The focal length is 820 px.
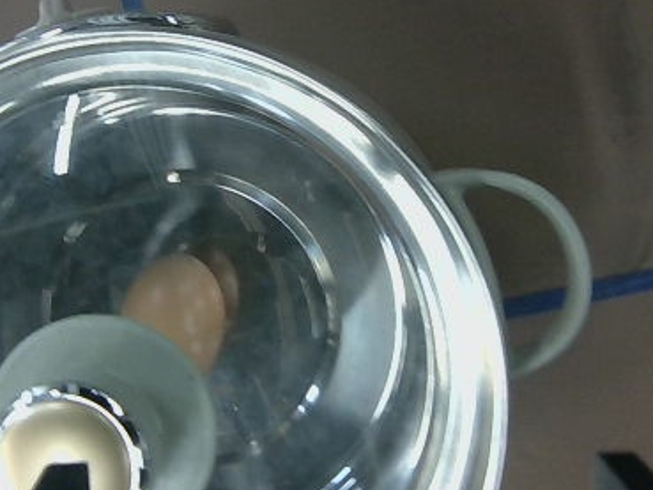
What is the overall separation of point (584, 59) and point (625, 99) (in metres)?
0.026

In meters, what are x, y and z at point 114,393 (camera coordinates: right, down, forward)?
(-0.055, 0.038, 0.212)

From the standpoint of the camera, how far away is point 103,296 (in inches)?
14.10

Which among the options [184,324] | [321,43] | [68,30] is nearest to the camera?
[68,30]

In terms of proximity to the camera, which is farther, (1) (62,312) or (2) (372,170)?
(1) (62,312)

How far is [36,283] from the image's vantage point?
350 mm

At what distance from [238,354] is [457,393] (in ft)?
0.395

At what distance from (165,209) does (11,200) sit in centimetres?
6.4

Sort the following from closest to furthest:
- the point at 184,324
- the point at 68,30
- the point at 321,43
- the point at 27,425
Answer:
1. the point at 27,425
2. the point at 68,30
3. the point at 184,324
4. the point at 321,43

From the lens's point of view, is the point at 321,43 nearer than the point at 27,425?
No

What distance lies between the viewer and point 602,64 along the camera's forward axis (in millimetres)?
377

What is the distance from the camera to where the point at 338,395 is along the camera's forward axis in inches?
14.01

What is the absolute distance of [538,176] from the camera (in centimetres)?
38.6

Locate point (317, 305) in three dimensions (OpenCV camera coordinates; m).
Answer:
(-0.004, 0.026, 0.355)

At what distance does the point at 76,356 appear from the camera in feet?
0.723

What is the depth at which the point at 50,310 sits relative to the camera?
0.356 meters

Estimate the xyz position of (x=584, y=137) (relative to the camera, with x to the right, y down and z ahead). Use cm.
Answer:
(11.9, -5.0, 38.2)

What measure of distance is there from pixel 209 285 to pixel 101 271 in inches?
2.24

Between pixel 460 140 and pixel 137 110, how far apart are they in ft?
0.514

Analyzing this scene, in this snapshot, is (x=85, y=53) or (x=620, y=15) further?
(x=620, y=15)

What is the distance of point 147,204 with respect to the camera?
346 mm

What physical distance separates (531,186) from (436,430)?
8.8 cm

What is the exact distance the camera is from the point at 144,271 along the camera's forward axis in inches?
13.57
